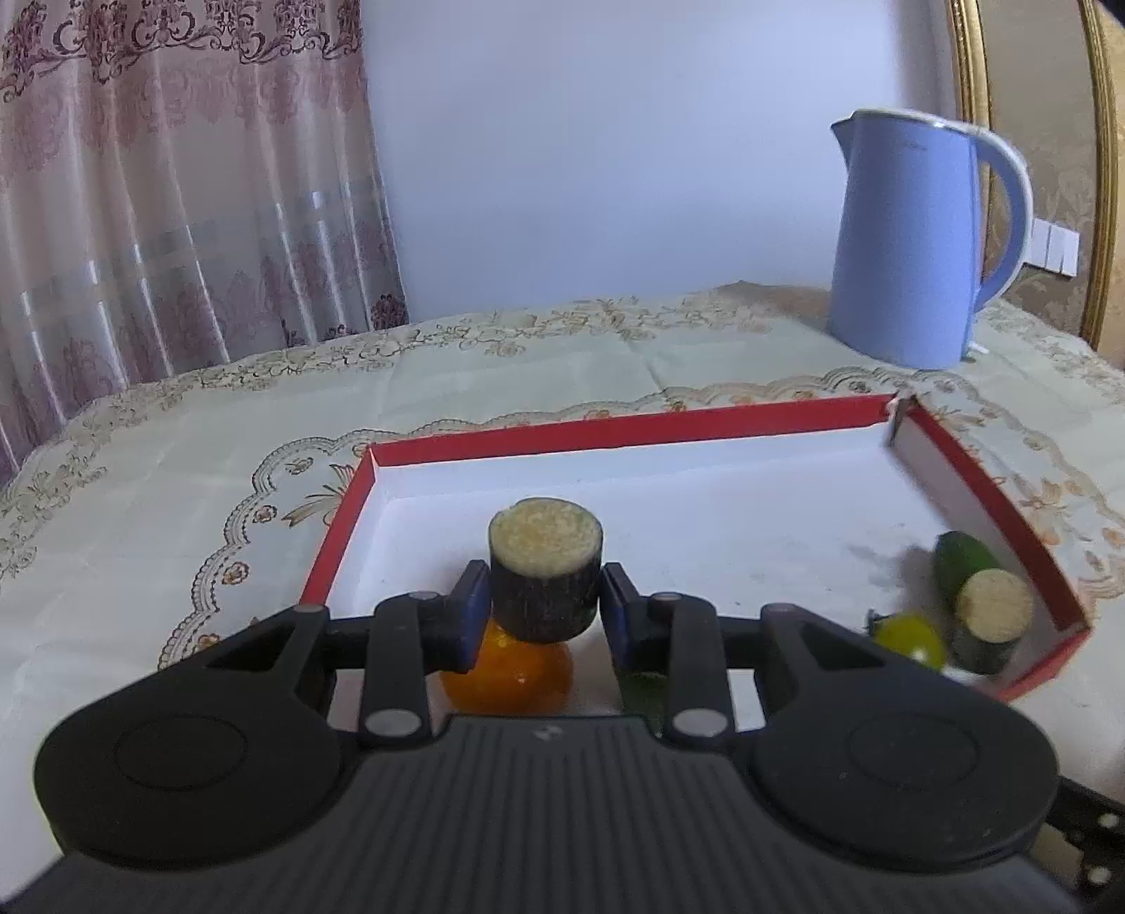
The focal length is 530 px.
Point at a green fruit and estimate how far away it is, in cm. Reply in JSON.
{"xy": [904, 633], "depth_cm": 14.3}
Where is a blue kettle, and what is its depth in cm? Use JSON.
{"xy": [908, 290], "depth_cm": 36.7}
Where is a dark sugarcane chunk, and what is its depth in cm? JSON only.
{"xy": [545, 544], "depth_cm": 14.0}
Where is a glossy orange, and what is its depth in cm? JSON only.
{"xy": [517, 677], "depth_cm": 15.3}
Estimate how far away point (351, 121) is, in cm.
100.3
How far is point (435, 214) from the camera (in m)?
1.115
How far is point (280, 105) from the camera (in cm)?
82.6
